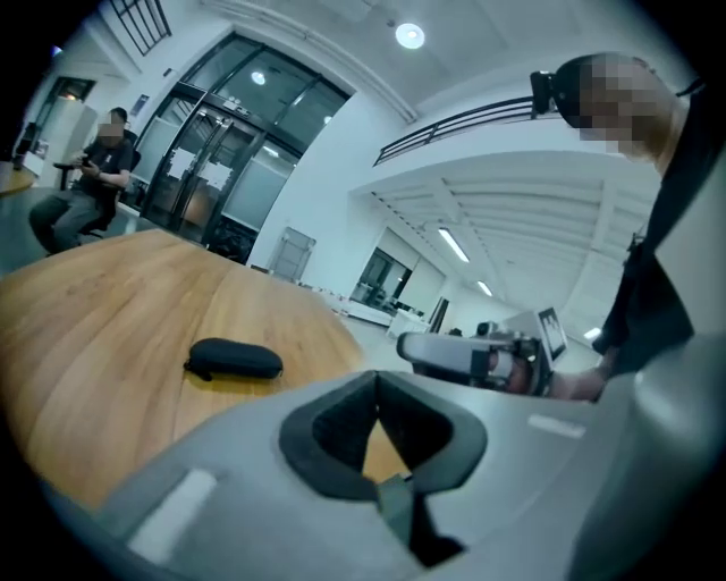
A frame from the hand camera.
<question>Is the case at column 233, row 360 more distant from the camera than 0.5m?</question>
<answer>No.</answer>
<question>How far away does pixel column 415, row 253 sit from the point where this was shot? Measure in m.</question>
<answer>4.56m.</answer>
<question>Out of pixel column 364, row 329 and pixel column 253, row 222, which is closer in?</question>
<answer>Pixel column 253, row 222.</answer>
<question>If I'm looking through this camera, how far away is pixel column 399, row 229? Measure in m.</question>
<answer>3.89m.</answer>
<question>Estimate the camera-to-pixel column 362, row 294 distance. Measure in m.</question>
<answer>4.34m.</answer>
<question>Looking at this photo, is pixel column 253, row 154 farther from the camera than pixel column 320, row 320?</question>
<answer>Yes.</answer>
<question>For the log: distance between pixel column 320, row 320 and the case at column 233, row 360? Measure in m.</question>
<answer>0.46m.</answer>
